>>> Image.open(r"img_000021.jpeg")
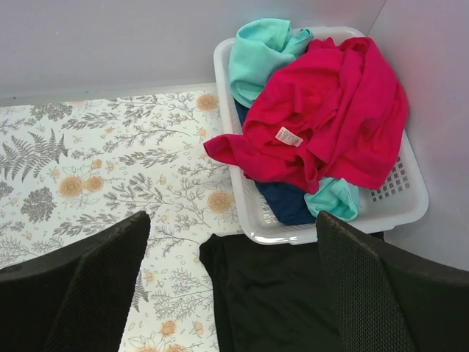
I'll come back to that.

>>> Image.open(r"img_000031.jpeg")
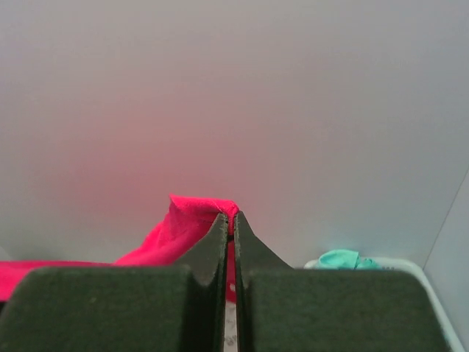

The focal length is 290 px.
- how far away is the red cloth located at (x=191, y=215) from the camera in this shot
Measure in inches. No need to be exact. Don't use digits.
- six inches
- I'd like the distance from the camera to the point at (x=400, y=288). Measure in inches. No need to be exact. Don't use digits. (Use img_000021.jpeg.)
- three inches
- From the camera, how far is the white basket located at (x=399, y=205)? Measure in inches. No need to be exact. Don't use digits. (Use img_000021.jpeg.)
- seventeen inches
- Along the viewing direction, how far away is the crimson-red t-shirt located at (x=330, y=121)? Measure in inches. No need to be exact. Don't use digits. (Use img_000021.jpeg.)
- sixteen inches
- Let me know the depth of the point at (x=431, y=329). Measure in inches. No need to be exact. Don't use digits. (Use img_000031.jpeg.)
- one inch
